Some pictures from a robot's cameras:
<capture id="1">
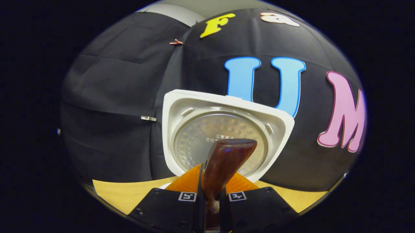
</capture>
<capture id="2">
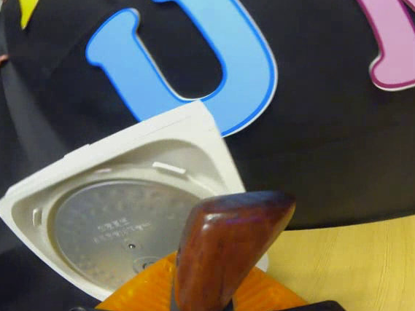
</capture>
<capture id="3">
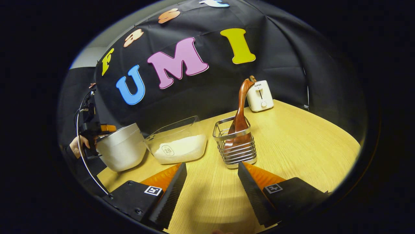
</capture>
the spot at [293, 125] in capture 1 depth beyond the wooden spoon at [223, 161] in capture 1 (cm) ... 6.9
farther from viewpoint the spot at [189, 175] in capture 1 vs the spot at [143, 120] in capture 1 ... spot at [143, 120] in capture 1
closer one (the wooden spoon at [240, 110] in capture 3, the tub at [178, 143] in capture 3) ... wooden spoon
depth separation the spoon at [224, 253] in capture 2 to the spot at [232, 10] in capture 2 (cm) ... 18.7
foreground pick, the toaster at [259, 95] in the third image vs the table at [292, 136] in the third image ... table
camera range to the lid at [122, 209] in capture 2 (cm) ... 17.3
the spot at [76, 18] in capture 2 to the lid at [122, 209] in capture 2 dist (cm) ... 43.8
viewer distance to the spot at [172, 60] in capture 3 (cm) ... 53.2
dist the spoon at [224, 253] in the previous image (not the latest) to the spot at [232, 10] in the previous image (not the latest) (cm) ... 31.2
